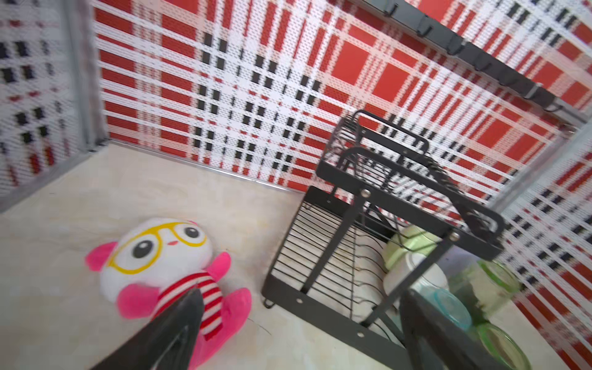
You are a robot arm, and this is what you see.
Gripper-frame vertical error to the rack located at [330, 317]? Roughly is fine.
down 8 inches

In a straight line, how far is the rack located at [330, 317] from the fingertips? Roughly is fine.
10 inches

